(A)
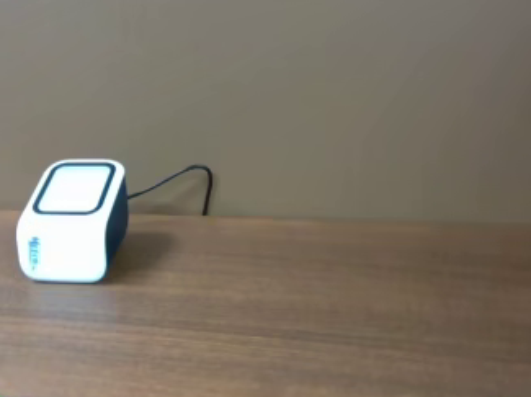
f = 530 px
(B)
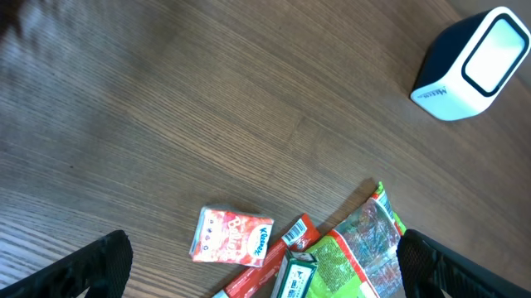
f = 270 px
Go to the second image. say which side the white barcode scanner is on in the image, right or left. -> right
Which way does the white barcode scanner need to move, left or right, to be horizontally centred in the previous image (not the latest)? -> right
